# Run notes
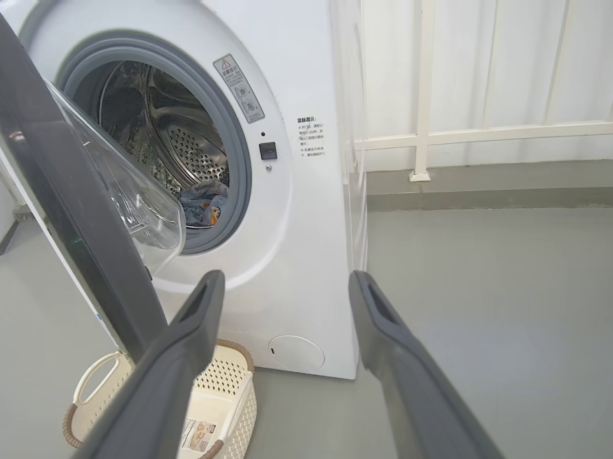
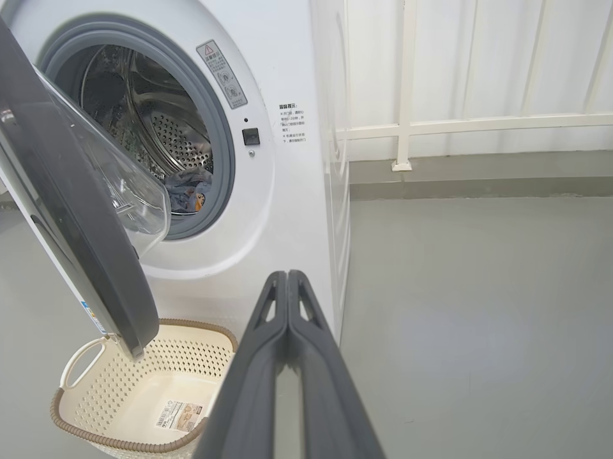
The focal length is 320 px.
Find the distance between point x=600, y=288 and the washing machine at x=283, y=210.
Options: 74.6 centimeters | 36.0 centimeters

74.6 centimeters

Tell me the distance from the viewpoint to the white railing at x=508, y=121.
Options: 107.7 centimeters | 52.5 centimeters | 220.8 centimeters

107.7 centimeters

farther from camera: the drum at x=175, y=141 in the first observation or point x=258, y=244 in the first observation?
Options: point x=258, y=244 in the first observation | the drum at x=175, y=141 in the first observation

the drum at x=175, y=141 in the first observation

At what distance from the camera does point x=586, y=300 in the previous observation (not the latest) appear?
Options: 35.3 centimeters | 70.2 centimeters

70.2 centimeters

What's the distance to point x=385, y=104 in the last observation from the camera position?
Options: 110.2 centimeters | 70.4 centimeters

110.2 centimeters

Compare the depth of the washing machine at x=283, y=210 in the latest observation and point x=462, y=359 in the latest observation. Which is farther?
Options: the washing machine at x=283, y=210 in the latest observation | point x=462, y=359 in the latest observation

point x=462, y=359 in the latest observation

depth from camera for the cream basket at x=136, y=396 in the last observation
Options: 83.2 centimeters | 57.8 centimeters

57.8 centimeters

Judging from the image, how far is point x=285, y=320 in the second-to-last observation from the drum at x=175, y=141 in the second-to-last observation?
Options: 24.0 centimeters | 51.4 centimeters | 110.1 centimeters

51.4 centimeters

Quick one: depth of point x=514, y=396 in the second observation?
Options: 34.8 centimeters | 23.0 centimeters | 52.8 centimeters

52.8 centimeters

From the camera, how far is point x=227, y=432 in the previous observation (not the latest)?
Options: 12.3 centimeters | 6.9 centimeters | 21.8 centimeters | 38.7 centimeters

38.7 centimeters

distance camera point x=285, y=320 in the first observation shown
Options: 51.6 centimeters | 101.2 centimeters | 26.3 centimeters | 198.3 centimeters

51.6 centimeters

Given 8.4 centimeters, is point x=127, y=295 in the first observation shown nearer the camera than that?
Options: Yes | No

No

